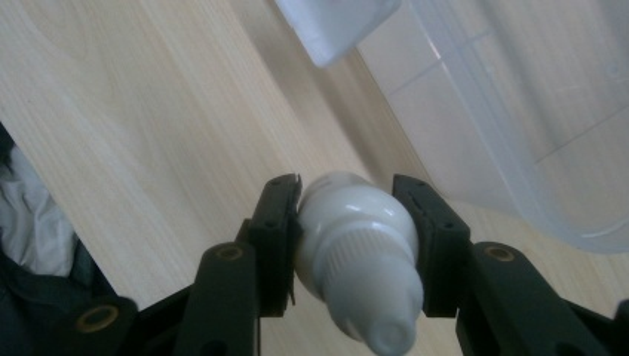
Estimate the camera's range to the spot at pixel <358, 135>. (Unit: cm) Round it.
21 cm
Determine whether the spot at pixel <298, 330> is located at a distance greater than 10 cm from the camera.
Yes
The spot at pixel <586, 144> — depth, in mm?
226 mm
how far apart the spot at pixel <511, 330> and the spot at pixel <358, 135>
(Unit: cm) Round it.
17 cm
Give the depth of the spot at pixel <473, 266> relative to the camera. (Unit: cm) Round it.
7 cm
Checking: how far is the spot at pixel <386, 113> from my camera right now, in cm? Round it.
21 cm
